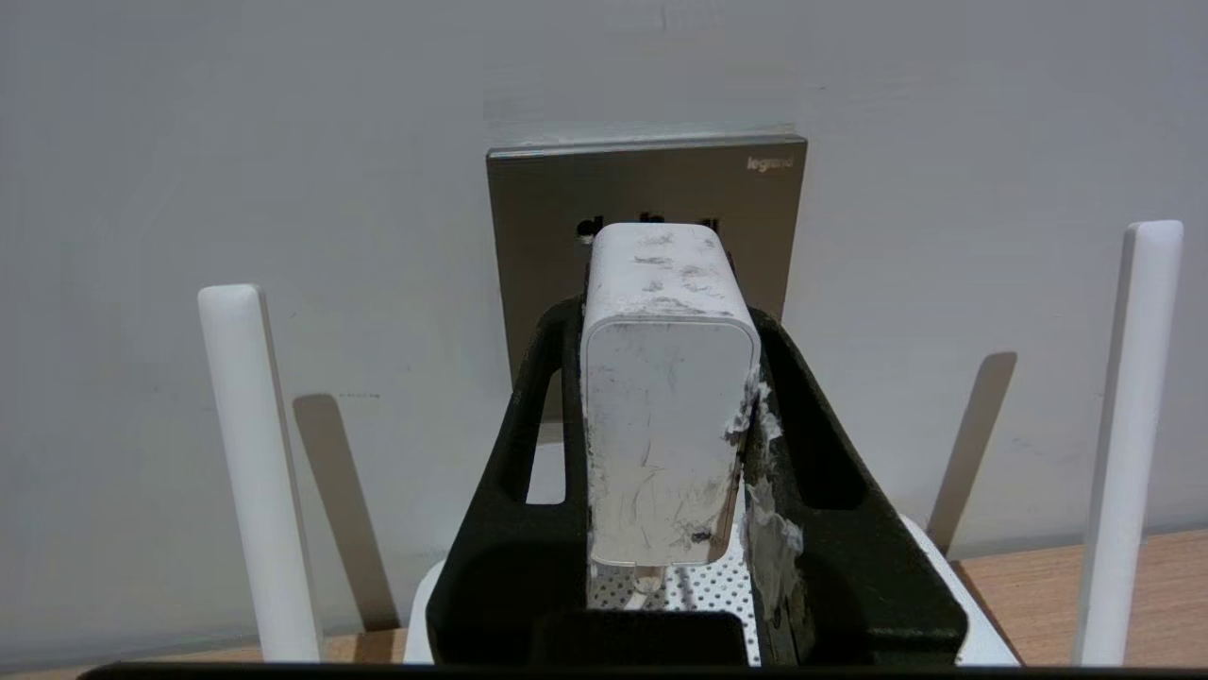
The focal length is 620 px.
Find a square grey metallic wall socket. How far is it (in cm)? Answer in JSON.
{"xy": [539, 246], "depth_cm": 16.2}
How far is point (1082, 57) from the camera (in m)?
0.160
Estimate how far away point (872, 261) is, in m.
0.186
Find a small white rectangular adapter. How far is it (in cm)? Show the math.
Pixel: (663, 415)
Edges: (582, 414), (749, 414)
Size in the image = 749 - 582 = 167 px
Real size: about 2.4 cm
Depth = focal length * real size / size in the image = 620 * 2.4 / 167 = 8.9 cm
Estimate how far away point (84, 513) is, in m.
0.215
